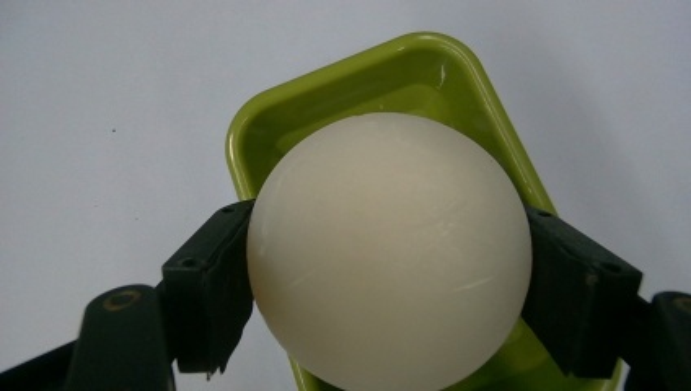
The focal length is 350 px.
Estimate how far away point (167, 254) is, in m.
0.15
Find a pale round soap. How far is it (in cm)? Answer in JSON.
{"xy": [390, 238], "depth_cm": 7.2}
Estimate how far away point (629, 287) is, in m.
0.06
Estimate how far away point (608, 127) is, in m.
0.14
